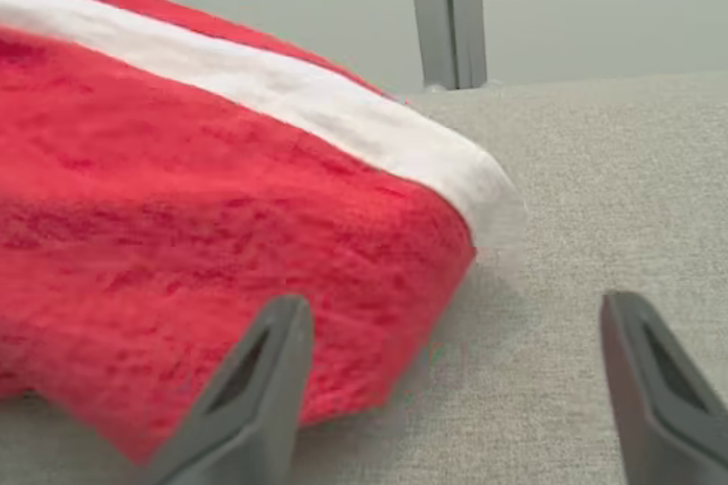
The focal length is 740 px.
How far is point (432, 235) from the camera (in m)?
0.224
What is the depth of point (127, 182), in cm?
19.7
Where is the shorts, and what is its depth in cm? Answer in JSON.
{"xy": [115, 171], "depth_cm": 19.8}
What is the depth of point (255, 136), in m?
0.210
